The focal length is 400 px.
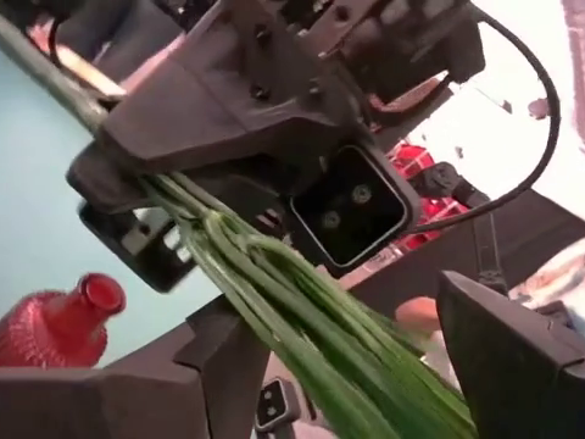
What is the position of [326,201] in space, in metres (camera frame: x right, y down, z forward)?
(0.015, -0.008, 0.171)

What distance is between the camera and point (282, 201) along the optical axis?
0.176 metres

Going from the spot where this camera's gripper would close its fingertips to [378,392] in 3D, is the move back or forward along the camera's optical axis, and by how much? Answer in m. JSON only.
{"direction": "back", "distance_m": 0.025}

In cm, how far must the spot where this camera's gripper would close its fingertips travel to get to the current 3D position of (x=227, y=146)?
6.2

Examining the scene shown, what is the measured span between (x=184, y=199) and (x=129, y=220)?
103 millimetres

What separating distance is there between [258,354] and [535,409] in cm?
5.4

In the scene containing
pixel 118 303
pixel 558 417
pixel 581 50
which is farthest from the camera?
pixel 581 50

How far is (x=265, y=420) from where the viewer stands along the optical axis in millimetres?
445

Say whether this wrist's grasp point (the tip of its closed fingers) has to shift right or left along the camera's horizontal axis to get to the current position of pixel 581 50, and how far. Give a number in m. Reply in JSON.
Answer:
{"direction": "right", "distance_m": 2.010}

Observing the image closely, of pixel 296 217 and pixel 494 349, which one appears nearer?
pixel 494 349

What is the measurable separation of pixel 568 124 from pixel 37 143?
381.6 centimetres

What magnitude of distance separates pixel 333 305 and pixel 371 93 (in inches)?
4.04

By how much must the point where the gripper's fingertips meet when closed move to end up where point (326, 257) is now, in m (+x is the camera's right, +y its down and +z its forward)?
(-0.004, -0.003, 0.067)

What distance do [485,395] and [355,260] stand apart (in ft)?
0.306

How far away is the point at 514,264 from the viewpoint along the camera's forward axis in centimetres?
195.9

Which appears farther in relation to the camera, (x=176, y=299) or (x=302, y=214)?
(x=176, y=299)

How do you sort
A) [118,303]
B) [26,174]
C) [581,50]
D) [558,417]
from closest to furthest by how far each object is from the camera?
[558,417] < [118,303] < [26,174] < [581,50]

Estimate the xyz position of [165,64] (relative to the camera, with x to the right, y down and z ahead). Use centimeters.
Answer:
(-4.0, -4.9, 12.8)

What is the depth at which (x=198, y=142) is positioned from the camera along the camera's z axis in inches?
4.73

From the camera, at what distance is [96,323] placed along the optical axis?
0.251 metres

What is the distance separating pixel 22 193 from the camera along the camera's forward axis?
1.369 ft

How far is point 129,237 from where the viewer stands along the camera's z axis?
0.204 metres

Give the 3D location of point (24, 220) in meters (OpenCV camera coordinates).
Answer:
(-0.256, 0.001, 0.399)

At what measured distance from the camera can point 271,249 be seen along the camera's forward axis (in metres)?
0.099

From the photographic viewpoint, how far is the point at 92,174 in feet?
0.365

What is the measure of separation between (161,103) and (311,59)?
5.3cm

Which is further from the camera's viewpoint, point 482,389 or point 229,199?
point 229,199
